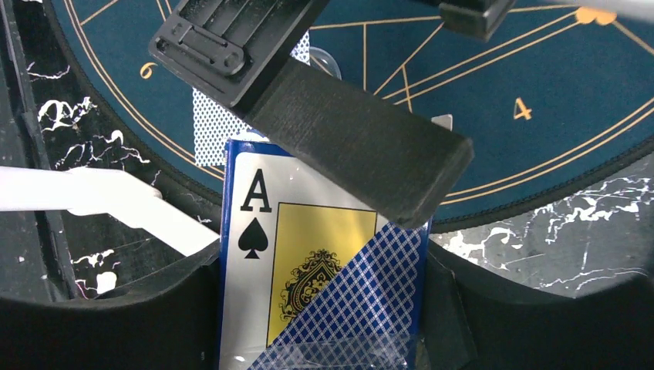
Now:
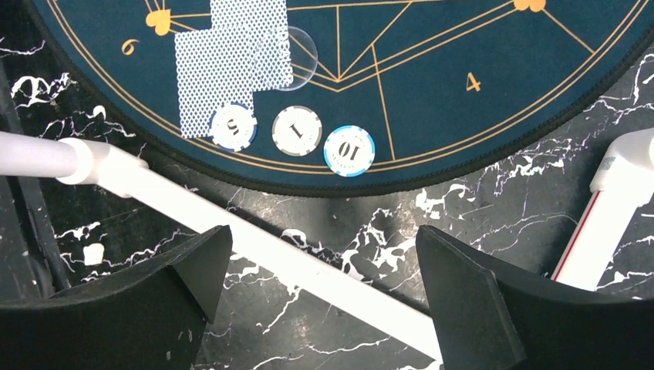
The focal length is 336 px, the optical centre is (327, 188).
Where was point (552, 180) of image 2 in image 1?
[622, 228]
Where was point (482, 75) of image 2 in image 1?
[534, 100]
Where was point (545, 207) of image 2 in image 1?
[612, 261]
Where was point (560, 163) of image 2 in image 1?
[633, 208]
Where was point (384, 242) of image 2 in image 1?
hidden
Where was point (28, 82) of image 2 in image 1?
[53, 106]
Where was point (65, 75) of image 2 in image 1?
[87, 99]
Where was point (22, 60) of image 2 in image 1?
[49, 84]
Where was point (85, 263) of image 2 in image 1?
[98, 291]
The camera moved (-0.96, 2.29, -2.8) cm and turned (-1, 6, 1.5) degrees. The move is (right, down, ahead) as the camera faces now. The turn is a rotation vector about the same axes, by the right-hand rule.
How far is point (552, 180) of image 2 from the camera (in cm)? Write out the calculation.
Match in image 1: (622, 228)
Lens distortion: small
With the camera's turn undone = (622, 228) rotated by (1, -6, -1.5) degrees = (565, 212)
Parallax in y = 212 - 180 = 32 px
Pixels from centre = 212 - 188 = 24 px
Depth = (focal length · move down - pixels from centre · move ahead) / parallax = (336 · 2.29 - 24 · (-2.8)) / 32 = (769.44 - (-67.2)) / 32 = 836.64 / 32 = 26.1 cm
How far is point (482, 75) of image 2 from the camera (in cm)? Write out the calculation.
Match in image 1: (534, 100)
Lens distortion: small
With the camera's turn undone = (534, 100) rotated by (1, -6, -1.5) degrees = (487, 94)
Parallax in y = 94 - 75 = 19 px
Pixels from centre = 94 - 188 = -94 px
Depth = (focal length · move down - pixels from centre · move ahead) / parallax = (336 · 2.29 - (-94) · (-2.8)) / 19 = (769.44 - 263.2) / 19 = 506.24 / 19 = 26.6 cm
